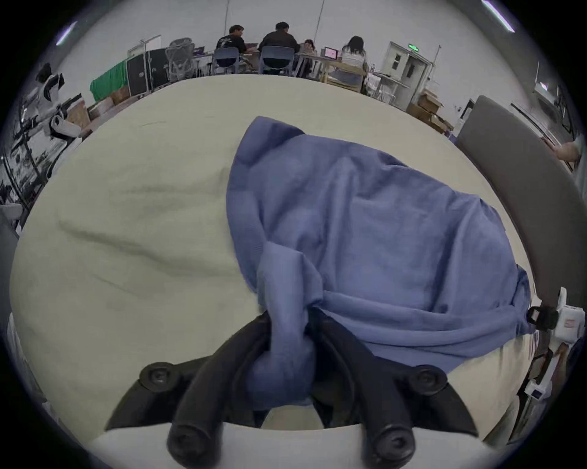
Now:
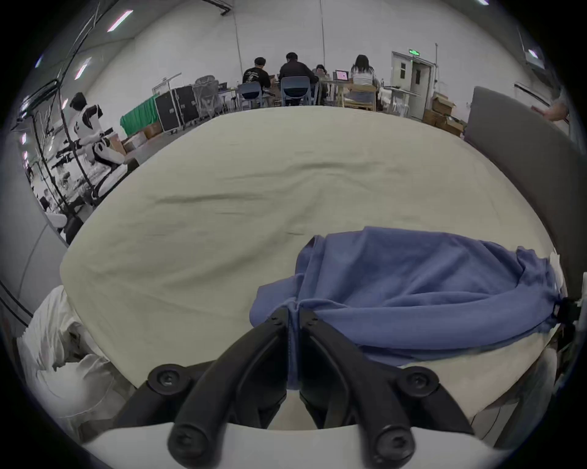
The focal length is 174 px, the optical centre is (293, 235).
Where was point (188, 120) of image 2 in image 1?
[157, 84]
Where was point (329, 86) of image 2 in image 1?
[314, 63]
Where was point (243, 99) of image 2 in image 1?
[217, 65]
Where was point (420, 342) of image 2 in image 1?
on the gripper
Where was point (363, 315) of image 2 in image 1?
moved
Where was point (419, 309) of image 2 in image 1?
on the gripper
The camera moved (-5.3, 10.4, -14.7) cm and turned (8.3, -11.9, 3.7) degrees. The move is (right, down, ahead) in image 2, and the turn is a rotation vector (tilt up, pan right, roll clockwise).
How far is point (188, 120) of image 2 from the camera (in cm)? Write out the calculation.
In image 1: (157, 84)
Lens distortion: too large to triangulate
Depth by eye ≈ 362.1 cm
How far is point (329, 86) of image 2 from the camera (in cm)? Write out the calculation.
In image 1: (314, 63)
Lens distortion: too large to triangulate
Depth by eye ≈ 307.6 cm
